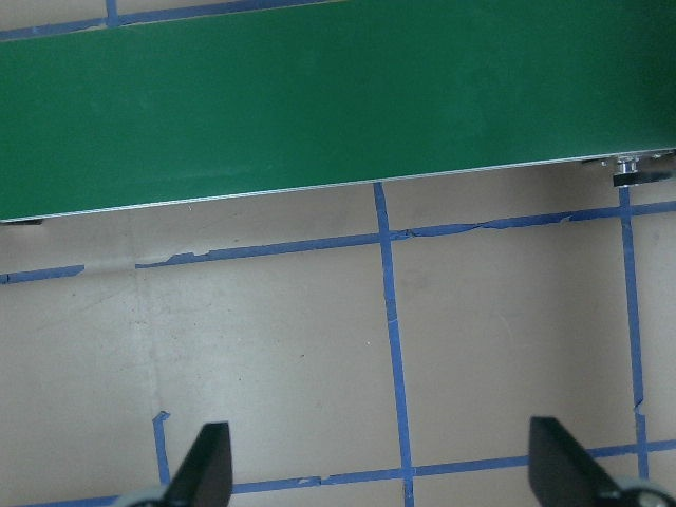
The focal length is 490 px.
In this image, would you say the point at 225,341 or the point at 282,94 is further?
the point at 225,341

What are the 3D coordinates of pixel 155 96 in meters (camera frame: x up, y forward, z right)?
(0.131, 0.410, -0.156)

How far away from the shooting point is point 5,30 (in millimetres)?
480

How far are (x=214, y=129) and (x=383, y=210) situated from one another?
17.7 centimetres

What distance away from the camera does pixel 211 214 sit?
1.598 ft

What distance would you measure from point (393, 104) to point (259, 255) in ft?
0.64

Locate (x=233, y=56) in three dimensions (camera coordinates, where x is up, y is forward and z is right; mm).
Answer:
(164, 408, -90)

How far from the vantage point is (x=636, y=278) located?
0.49 meters

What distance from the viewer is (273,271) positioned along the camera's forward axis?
490 millimetres

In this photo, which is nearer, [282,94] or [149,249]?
[282,94]

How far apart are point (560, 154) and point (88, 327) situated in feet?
1.56

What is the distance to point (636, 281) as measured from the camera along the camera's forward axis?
486 millimetres

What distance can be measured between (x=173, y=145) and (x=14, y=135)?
5.33 inches

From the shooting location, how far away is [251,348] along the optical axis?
1.620 feet

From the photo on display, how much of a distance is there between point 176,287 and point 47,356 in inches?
5.97

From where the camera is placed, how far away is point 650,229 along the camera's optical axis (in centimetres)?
48.3

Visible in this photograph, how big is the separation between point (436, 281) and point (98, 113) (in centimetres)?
34.2

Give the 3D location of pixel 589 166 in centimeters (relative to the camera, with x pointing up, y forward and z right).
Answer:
(8.5, 48.1, 24.4)

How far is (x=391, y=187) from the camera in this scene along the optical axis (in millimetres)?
484

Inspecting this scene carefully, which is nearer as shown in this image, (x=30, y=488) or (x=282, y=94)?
(x=282, y=94)

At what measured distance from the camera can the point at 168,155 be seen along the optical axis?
411 millimetres
